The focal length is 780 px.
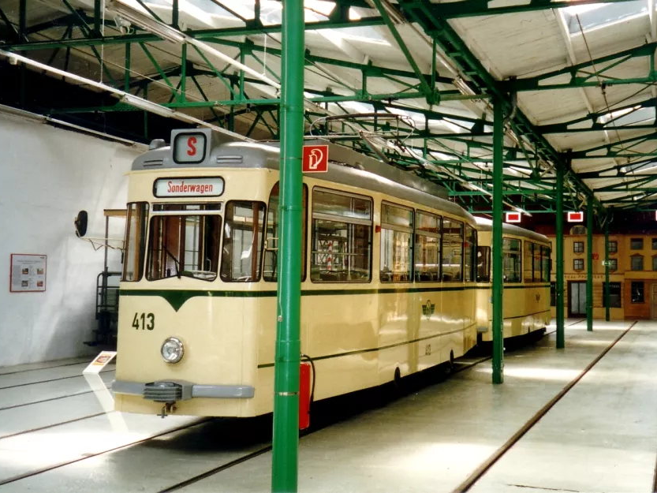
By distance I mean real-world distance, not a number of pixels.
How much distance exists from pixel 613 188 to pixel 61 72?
21.2 m

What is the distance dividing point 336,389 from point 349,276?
1.20m

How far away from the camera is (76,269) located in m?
15.4

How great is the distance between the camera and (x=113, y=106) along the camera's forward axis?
568 inches

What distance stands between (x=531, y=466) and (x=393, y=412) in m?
3.00

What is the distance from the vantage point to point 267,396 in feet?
23.0

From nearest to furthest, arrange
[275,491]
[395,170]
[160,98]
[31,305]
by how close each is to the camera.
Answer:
[275,491] < [395,170] < [31,305] < [160,98]

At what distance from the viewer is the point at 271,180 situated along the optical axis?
7157 millimetres

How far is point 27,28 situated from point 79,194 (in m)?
3.29

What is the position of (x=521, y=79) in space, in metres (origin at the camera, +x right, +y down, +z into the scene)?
(3.19, -2.76, 12.83)

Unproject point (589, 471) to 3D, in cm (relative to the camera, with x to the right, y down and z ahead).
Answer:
(221, 190, 657)

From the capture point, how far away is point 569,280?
37.5 meters

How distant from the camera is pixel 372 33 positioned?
39.3 ft

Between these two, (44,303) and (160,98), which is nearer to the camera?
(44,303)

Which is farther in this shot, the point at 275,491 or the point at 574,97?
the point at 574,97

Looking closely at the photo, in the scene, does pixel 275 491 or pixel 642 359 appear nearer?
pixel 275 491

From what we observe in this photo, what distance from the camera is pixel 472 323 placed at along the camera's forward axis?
1378 centimetres

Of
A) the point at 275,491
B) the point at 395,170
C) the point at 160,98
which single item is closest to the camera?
the point at 275,491

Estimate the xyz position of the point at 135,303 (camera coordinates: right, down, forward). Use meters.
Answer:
(-1.80, 0.53, 7.24)

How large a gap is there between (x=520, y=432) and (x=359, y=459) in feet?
7.18

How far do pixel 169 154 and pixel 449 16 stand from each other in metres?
4.19

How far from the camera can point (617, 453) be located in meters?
7.30

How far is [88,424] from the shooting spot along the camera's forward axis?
851 cm
